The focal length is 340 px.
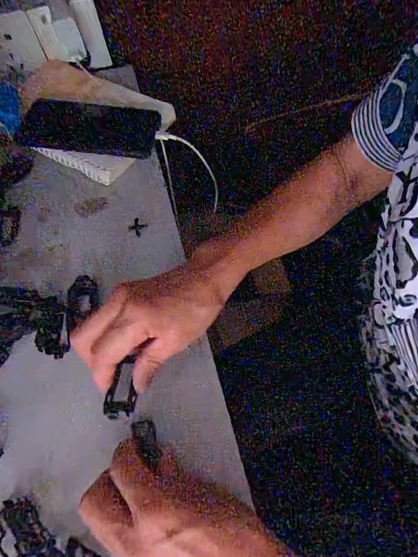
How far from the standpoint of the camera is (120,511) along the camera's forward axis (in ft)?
0.688

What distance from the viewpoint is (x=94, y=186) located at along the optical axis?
1.301ft

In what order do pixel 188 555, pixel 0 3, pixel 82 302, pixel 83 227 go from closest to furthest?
pixel 188 555, pixel 82 302, pixel 83 227, pixel 0 3

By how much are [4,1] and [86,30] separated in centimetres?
9.6

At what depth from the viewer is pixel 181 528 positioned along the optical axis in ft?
0.631

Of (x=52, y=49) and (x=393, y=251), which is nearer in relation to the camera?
(x=393, y=251)

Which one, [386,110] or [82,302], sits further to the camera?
[82,302]

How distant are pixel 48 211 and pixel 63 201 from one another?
2.0cm

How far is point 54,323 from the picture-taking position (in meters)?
0.322

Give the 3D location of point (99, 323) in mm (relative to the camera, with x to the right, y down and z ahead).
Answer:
(-80, 33, 252)

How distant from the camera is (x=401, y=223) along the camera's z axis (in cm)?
23.4

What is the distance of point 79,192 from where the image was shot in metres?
0.392

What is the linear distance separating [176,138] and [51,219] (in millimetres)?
174

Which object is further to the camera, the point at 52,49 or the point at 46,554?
the point at 52,49

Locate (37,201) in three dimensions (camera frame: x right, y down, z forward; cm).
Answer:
(-19.4, -8.7, 38.7)

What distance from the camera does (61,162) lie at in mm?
417

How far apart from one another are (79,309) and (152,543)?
20.2 cm

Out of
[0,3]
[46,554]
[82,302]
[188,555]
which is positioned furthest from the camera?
[0,3]

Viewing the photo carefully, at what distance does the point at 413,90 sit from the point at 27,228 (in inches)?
14.99

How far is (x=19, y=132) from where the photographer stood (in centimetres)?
41.4

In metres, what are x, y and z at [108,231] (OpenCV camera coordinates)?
(-0.110, -0.051, 0.374)

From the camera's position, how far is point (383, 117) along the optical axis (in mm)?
280

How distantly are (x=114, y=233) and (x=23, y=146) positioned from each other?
162 millimetres
